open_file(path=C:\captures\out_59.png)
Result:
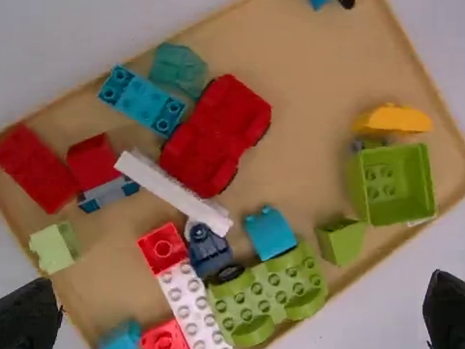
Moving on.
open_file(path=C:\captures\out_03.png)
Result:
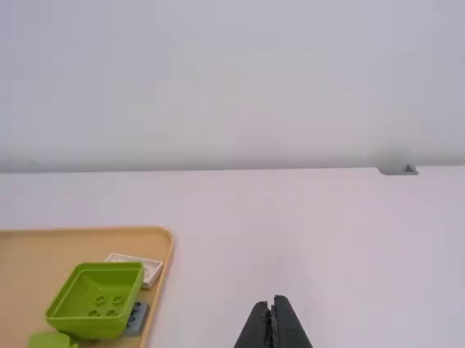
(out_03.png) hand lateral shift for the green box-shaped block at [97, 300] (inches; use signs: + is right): -6.1
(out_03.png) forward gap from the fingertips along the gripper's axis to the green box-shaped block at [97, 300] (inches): 5.7
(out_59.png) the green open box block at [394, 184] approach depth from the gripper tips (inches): 8.6
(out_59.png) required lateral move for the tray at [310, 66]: right
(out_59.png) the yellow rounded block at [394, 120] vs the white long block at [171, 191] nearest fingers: white long block
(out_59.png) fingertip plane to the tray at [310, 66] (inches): 11.2
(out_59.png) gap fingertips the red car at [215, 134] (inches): 8.6
